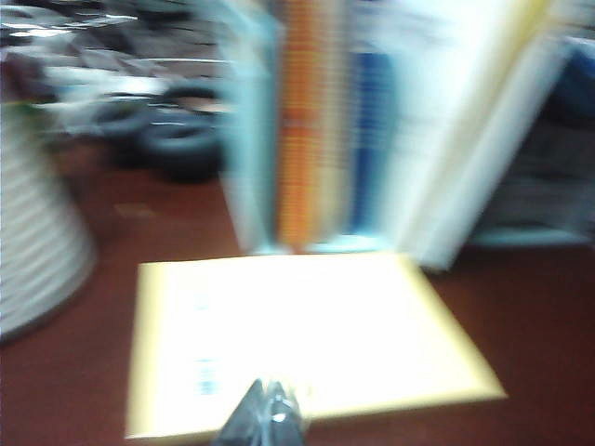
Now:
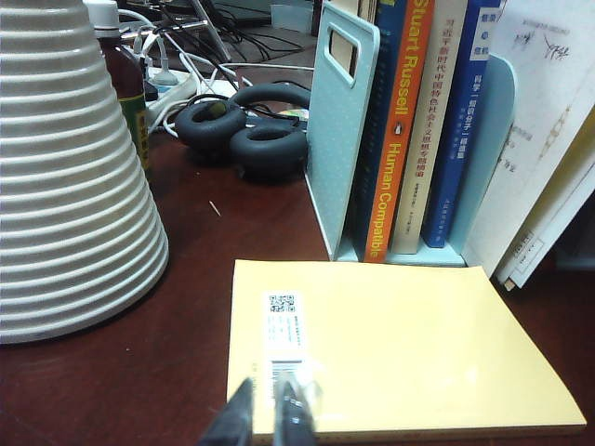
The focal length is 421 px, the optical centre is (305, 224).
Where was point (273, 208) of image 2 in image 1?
[190, 207]
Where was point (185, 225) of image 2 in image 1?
[94, 233]
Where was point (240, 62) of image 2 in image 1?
[153, 57]
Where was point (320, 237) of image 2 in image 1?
[236, 232]
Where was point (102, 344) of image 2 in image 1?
[7, 366]
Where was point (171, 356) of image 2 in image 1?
[82, 369]
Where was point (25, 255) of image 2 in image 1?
out of view
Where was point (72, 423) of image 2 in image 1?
out of view
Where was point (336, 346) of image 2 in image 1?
[251, 337]
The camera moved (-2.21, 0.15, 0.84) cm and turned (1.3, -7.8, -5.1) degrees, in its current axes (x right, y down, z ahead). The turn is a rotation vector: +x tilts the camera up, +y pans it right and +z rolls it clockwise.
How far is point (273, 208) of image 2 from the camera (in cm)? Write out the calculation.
Same point in image 1: (190, 207)
Lens distortion: small
With the camera's turn undone = (190, 207) rotated by (-1.3, 7.8, 5.1) degrees = (251, 210)
Shift in x = 251 - 273 = -22 px
Pixels from centre = 251 - 305 = -54 px
Depth = (focal length · move right - pixels from centre · move ahead) / shift = (421 · (-2.21) - (-54) · 0.84) / (-22) = (-930.41 - (-45.36)) / (-22) = -885.05 / (-22) = 40.2 cm
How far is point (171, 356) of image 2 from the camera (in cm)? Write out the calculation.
Same point in image 1: (82, 369)
Lens distortion: small
With the camera's turn undone = (82, 369) rotated by (-1.3, 7.8, 5.1) degrees = (138, 354)
Shift in x = 138 - 171 = -33 px
Pixels from centre = 138 - 305 = -167 px
Depth = (focal length · move right - pixels from centre · move ahead) / shift = (421 · (-2.21) - (-167) · 0.84) / (-33) = (-930.41 - (-140.28)) / (-33) = -790.13 / (-33) = 23.9 cm
